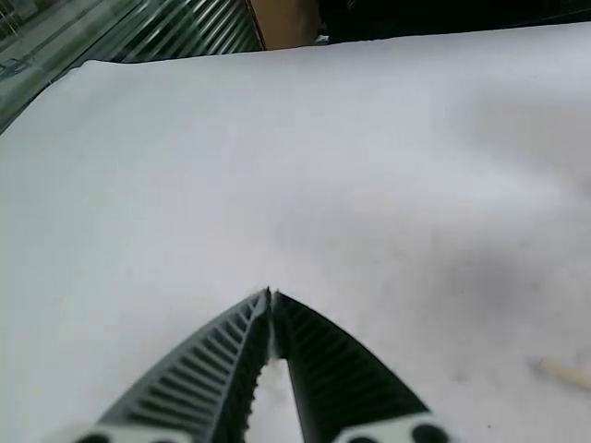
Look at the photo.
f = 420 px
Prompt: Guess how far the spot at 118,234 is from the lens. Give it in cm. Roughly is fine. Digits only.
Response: 31

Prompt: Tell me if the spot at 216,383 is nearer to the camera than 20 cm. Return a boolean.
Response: true

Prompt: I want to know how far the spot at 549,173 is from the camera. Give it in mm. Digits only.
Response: 258

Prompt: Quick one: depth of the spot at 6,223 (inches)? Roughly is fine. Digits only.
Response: 14

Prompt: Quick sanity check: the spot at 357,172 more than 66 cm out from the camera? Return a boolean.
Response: false

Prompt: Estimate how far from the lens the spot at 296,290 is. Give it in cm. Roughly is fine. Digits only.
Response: 24

